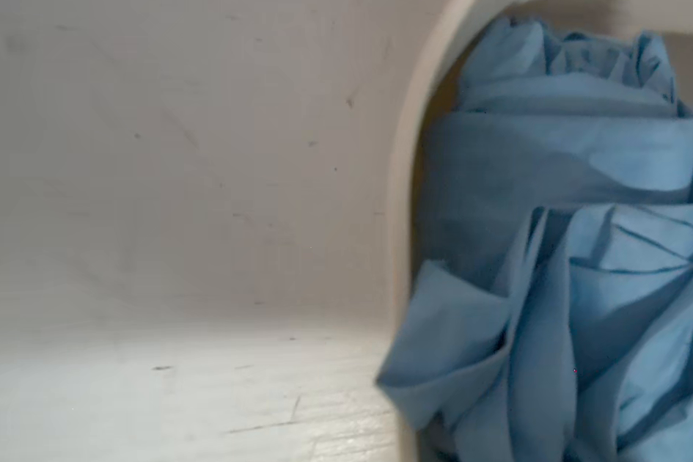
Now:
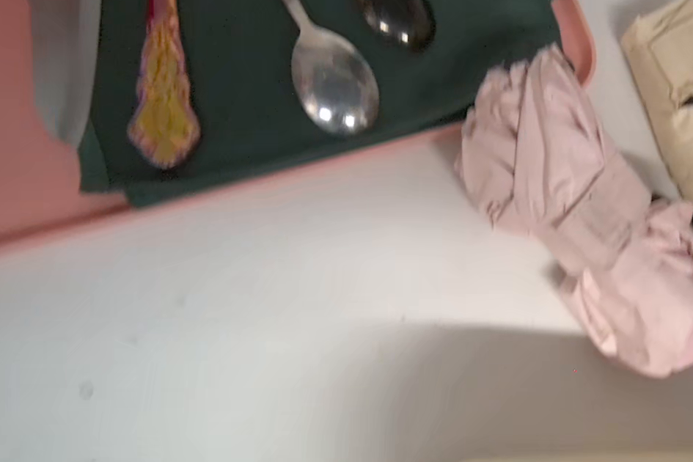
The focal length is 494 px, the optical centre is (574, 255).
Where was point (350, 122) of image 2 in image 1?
out of view
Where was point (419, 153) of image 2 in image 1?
out of view
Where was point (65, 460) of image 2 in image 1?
out of view
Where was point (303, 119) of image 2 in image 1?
out of view
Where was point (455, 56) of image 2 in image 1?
out of view
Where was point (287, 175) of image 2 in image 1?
out of view
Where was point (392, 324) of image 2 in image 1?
out of view
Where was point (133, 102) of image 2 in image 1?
out of view
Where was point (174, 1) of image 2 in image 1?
out of view
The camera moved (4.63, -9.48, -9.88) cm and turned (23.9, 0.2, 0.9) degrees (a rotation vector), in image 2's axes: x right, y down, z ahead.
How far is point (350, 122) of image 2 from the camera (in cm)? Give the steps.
Same point in image 1: out of view, so can't triangulate
Depth ≈ 25.2 cm
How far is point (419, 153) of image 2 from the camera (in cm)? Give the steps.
Same point in image 1: out of view, so can't triangulate
Depth ≈ 27.1 cm
